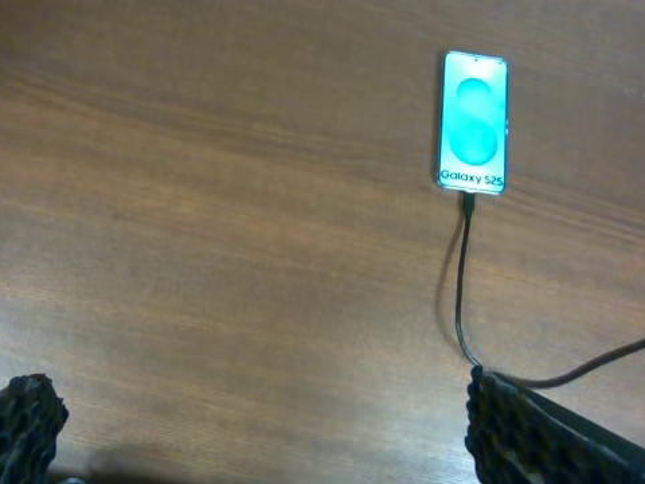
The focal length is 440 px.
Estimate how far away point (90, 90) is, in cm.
41.3
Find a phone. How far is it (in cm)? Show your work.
Pixel: (475, 116)
Endpoints: (441, 120), (507, 124)
Span in pixels = sqrt((507 - 441)^2 + (124 - 120)^2) = 66 px
Real span: about 7.0 cm
Distance = focal length * real span / span in pixels = 440 * 7.0 / 66 = 46.7 cm
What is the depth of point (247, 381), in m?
0.389
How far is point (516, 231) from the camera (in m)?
0.436
